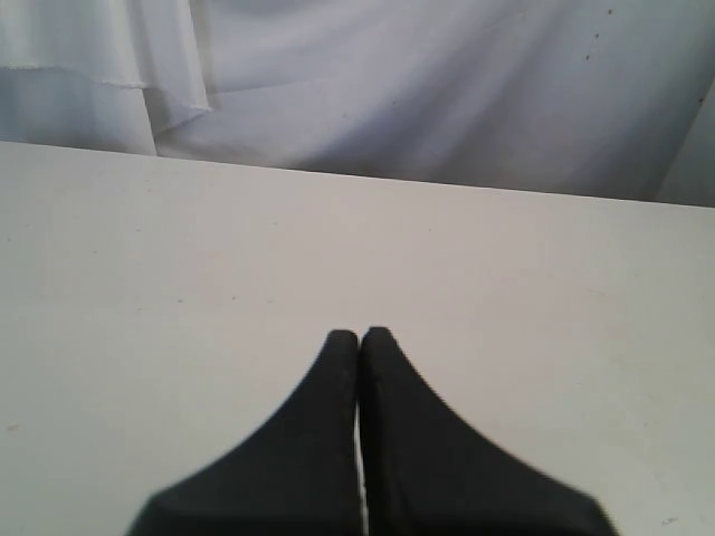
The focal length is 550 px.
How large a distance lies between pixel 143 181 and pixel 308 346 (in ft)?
1.12

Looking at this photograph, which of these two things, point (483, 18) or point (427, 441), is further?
point (483, 18)

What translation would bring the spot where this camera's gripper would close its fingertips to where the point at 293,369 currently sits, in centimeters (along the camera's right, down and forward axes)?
(-4.6, 5.8, 27.0)

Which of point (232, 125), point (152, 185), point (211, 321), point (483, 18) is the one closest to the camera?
point (211, 321)

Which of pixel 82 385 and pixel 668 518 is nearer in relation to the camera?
pixel 668 518

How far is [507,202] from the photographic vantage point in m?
0.66

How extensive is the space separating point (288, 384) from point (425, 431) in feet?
1.03

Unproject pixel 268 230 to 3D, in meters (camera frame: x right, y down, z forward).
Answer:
(-0.088, -0.013, 0.557)

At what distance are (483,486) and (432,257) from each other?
0.48m

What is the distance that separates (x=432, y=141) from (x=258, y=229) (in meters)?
0.40

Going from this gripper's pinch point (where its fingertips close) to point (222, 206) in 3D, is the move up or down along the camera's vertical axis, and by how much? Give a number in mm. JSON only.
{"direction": "up", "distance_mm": 72}

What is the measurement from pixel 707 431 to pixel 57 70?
84.4 cm

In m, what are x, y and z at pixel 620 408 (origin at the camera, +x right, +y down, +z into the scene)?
(0.182, 0.113, 0.381)

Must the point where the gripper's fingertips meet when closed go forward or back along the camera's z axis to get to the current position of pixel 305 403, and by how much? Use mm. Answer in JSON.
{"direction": "back", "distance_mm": 36}

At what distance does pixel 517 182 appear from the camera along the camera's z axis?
35.23 inches

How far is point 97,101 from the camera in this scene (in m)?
0.78

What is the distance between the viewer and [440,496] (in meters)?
0.06

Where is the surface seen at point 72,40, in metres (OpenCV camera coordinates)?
(-0.378, -0.270, 0.741)

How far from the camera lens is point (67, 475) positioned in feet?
1.01

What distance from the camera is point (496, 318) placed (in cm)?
45.6

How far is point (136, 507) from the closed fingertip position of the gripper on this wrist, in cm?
23.7

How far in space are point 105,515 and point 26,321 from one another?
19.1cm

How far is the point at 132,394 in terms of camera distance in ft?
1.19

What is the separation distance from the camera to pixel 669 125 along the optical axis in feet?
2.76

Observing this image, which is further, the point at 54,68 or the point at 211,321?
the point at 54,68

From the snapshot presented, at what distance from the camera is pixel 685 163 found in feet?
2.80

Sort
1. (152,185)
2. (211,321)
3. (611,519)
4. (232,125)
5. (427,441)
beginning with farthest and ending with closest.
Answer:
(232,125) > (152,185) > (211,321) > (611,519) > (427,441)
